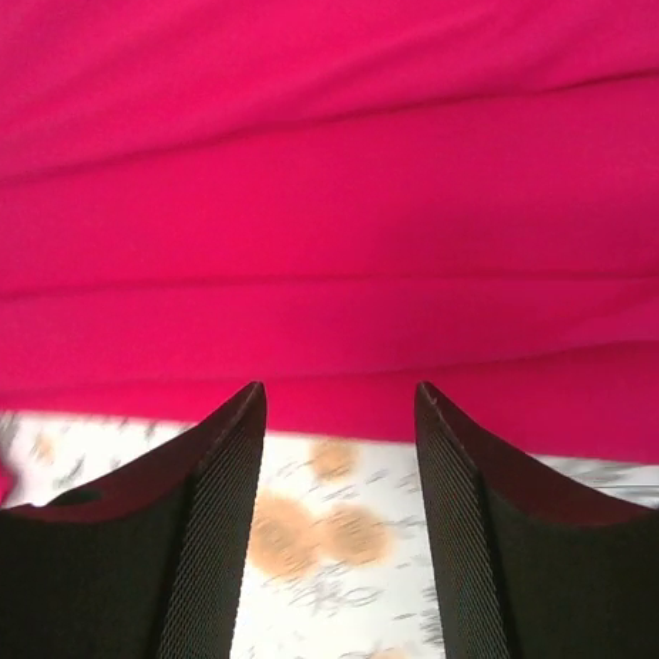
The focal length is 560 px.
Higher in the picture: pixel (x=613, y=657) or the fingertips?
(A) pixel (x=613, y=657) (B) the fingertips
(B) the fingertips
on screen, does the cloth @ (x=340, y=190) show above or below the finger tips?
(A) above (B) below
(A) above
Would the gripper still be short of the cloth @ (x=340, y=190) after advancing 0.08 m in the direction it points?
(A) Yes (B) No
(A) Yes
